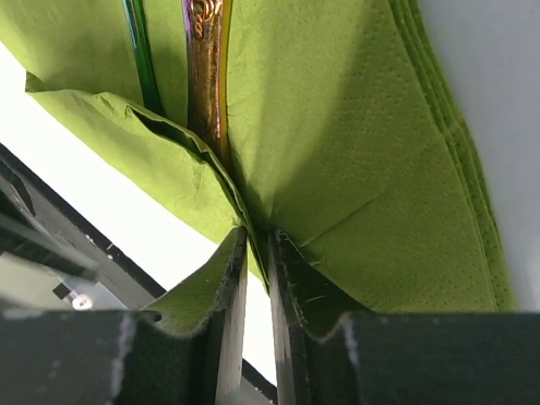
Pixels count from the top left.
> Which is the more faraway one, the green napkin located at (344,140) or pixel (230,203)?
Pixel (230,203)
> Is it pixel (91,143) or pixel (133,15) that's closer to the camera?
Pixel (133,15)
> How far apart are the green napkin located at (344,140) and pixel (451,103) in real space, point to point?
~2.7 cm
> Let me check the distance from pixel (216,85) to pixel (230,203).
~4.4 cm
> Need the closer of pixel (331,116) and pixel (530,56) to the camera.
Pixel (530,56)
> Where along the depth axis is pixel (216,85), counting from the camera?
~11.4 cm
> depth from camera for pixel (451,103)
~7.4 cm
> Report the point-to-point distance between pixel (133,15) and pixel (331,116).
~6.5 cm
